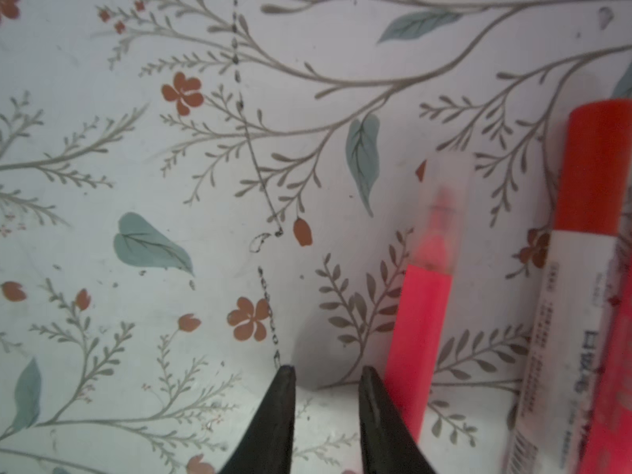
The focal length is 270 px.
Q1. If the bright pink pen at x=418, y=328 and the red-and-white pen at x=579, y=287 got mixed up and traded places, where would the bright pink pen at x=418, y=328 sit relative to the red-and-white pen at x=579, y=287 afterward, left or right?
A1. right

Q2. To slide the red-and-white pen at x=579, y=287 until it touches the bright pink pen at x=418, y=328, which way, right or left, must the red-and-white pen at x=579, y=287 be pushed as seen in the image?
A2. left

